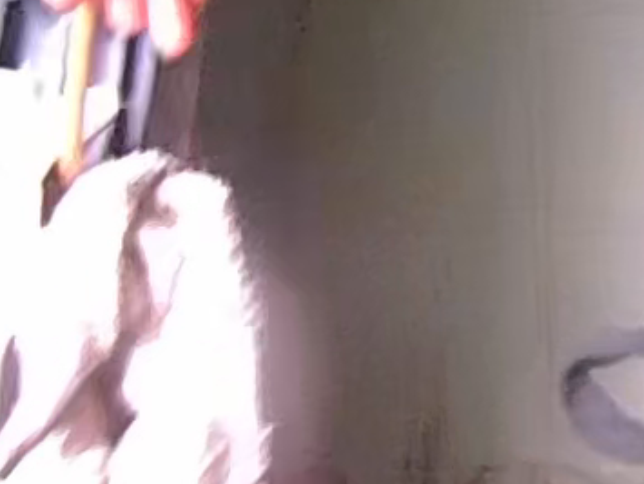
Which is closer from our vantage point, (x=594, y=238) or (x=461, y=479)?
(x=461, y=479)

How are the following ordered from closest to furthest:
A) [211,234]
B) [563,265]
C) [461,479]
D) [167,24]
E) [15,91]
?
[167,24] < [211,234] < [15,91] < [461,479] < [563,265]

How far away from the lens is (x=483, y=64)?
142.6cm

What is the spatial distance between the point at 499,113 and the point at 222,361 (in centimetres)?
114.4

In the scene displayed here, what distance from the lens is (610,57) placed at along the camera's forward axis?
1.444 m

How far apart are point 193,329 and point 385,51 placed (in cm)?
109.3

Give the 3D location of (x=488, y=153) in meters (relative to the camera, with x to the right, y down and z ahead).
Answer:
(0.217, -0.116, 1.425)

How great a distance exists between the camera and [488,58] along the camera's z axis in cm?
142.5

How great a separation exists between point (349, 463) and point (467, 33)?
1.871ft

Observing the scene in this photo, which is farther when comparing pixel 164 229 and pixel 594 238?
pixel 594 238

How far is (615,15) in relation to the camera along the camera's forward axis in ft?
4.715

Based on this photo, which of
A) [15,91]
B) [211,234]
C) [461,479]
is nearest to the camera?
[211,234]

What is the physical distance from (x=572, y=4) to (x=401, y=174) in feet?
1.049

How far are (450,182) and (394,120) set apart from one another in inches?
4.23

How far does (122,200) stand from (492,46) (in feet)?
3.662

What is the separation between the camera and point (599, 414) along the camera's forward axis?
364 millimetres

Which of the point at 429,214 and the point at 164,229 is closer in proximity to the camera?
the point at 164,229

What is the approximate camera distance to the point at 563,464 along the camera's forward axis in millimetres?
1231

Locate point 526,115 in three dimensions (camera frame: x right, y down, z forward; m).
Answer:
(0.270, -0.167, 1.436)

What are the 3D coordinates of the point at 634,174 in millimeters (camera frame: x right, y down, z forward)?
(406, -88, 1419)

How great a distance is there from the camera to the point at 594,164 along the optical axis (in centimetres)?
143.0

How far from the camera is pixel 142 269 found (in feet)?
1.215

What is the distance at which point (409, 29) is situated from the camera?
4.597ft
